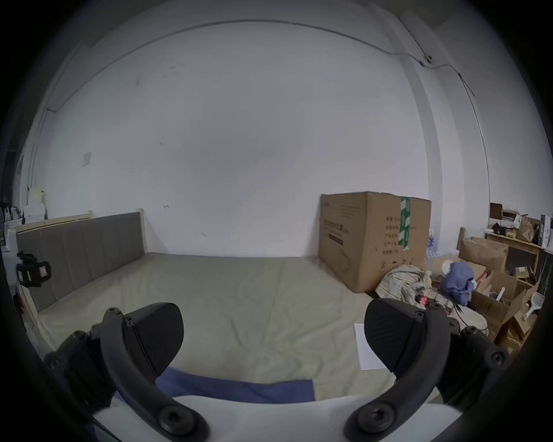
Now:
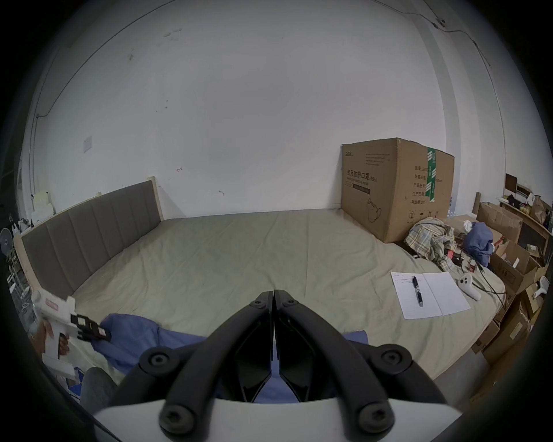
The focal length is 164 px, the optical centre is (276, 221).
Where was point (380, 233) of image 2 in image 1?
[351, 283]
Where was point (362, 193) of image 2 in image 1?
[336, 243]
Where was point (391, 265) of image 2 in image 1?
[356, 317]
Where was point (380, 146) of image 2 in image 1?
[353, 199]
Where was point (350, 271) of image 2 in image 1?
[311, 322]
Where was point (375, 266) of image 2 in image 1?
[339, 317]
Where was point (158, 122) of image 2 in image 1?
[153, 156]
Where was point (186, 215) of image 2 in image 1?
[168, 250]
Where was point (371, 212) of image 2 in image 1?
[343, 262]
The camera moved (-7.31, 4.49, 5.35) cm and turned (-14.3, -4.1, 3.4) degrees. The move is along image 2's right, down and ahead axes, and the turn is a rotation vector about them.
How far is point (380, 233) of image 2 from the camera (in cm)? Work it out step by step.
Same point in image 1: (351, 283)
Lens distortion: too large to triangulate
Depth ≈ 71.4 cm
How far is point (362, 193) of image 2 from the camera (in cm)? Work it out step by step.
Same point in image 1: (336, 243)
Lens distortion: too large to triangulate
Depth ≈ 88.3 cm
